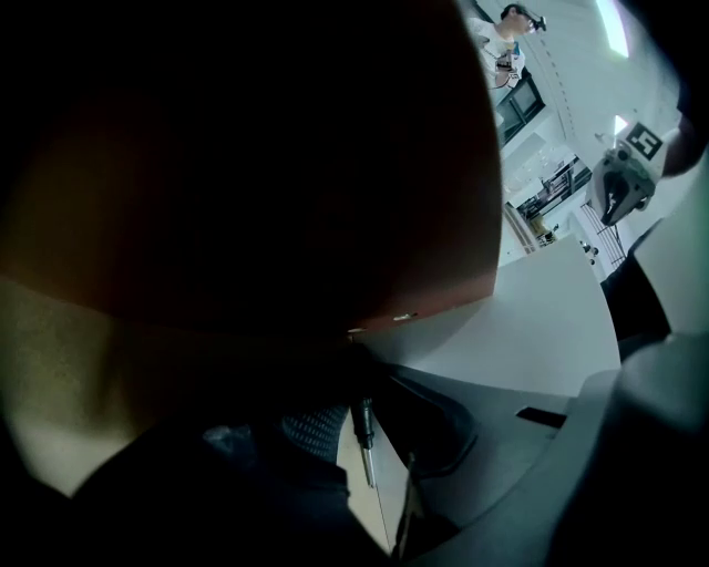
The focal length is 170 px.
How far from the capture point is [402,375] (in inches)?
3.30

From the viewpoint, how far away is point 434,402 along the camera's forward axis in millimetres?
54

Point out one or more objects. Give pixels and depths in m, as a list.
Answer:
- screwdriver [362, 435]: 0.099 m

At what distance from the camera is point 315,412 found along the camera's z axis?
0.218 feet
